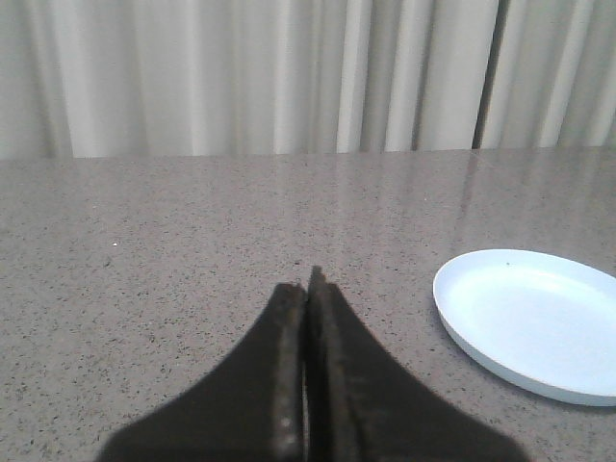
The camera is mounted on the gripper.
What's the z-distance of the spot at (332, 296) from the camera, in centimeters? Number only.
11.0
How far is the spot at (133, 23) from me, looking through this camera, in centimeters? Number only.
66.9
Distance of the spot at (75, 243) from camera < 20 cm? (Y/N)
N
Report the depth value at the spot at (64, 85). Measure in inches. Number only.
26.7
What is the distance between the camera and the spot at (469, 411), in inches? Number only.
12.6
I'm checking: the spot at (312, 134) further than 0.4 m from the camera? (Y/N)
Y
